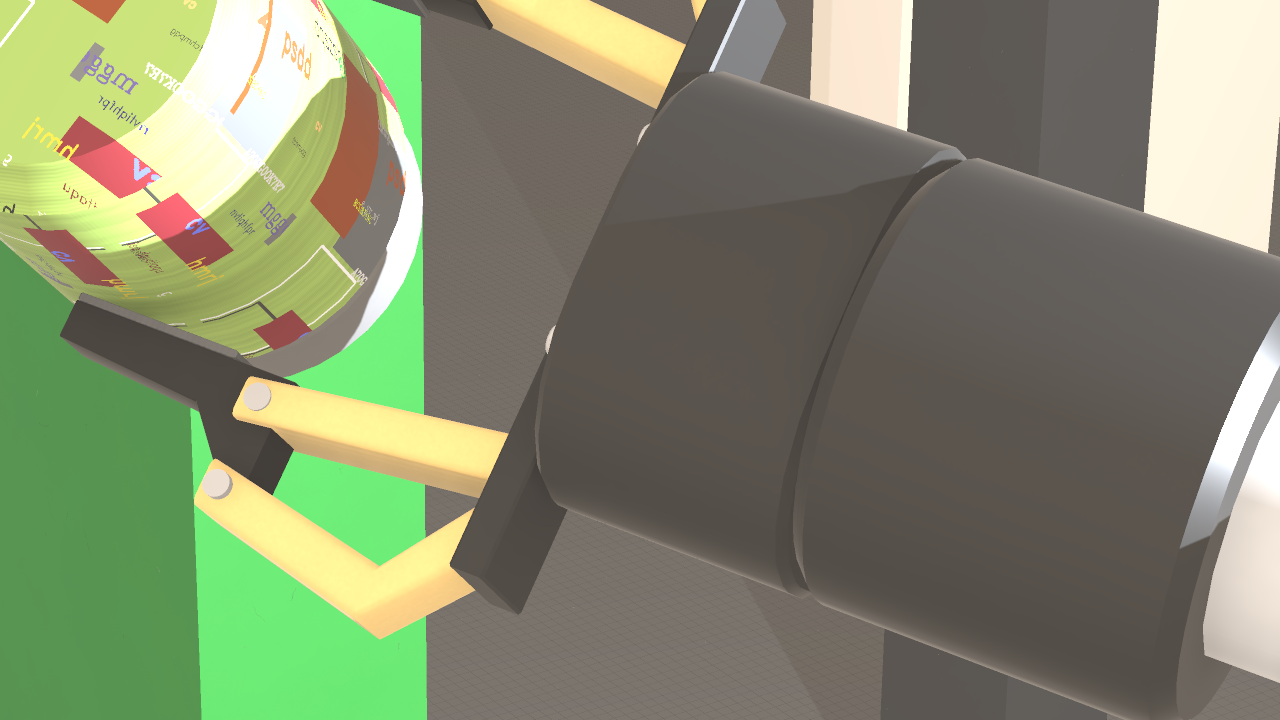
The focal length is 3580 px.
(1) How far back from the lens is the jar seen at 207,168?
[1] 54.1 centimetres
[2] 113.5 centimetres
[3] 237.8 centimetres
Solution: 1
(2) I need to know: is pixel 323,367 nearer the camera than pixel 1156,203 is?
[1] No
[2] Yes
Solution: 2
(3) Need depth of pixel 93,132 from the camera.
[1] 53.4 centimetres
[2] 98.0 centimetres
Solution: 1
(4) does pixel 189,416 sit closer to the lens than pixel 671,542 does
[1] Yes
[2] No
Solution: 2
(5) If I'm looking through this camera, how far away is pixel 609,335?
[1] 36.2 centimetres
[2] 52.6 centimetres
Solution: 2
